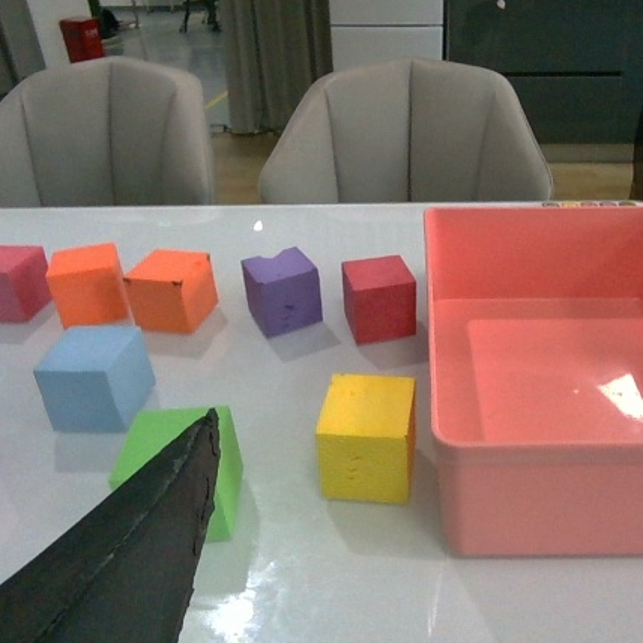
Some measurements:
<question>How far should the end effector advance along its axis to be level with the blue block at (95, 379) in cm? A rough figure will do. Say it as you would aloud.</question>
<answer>twenty-seven centimetres</answer>
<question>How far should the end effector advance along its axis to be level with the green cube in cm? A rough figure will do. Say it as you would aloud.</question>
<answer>twenty-one centimetres</answer>
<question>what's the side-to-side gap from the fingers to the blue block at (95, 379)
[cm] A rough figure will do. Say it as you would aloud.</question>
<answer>twenty-three centimetres to the left</answer>
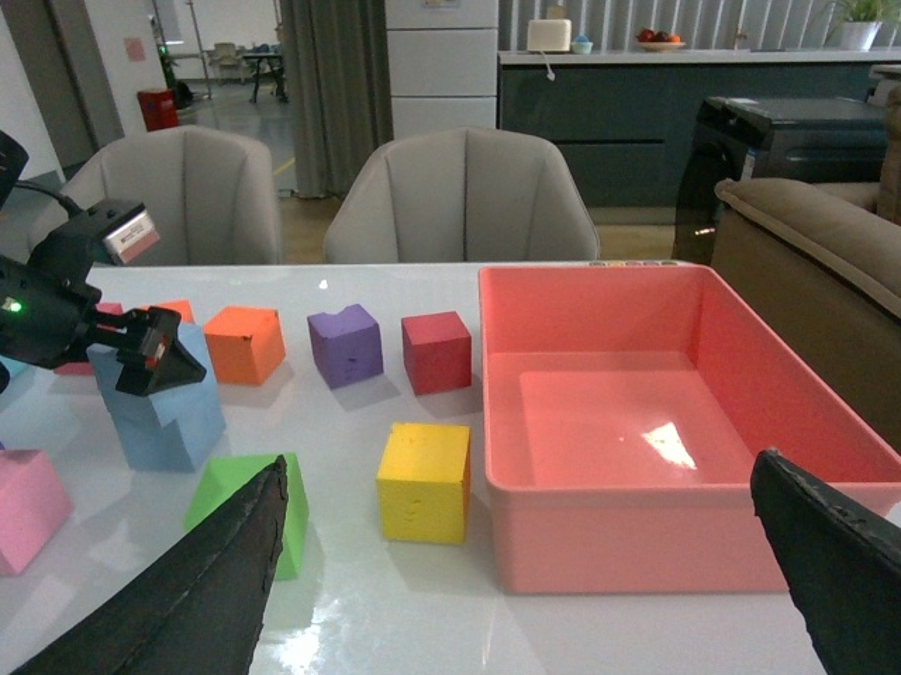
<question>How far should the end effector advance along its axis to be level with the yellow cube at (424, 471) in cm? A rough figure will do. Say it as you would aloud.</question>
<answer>twenty-one centimetres</answer>
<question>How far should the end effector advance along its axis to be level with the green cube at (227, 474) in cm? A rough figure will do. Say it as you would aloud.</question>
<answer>twenty-one centimetres</answer>
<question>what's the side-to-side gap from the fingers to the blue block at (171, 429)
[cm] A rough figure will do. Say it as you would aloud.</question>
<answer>twenty-three centimetres to the left</answer>
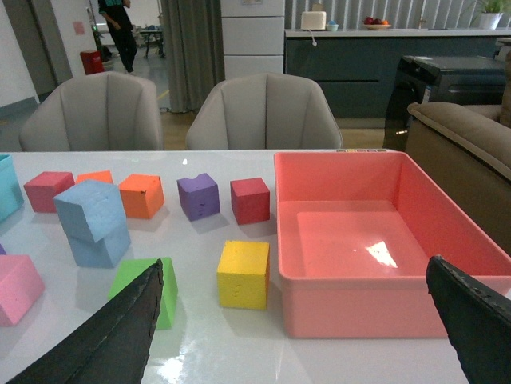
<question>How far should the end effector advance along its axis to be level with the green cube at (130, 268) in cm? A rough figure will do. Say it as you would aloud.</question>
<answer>twenty-one centimetres</answer>
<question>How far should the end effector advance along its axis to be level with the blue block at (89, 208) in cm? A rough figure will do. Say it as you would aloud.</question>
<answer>twenty-eight centimetres</answer>
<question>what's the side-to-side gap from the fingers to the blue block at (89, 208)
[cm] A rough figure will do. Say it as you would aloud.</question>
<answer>twenty-three centimetres to the left</answer>
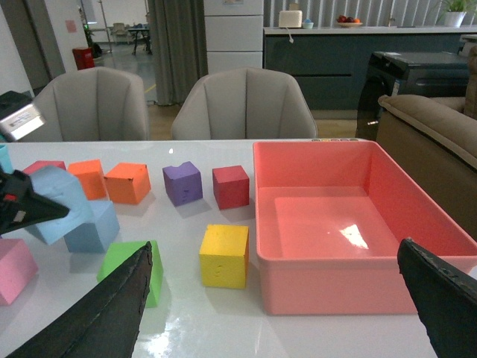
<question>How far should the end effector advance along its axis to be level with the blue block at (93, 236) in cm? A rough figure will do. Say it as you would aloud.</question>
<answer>twenty-seven centimetres</answer>
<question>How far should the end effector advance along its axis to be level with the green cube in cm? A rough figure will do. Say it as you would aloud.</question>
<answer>twenty-one centimetres</answer>
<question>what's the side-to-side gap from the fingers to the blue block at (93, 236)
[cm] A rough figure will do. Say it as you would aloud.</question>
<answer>twenty-three centimetres to the left</answer>
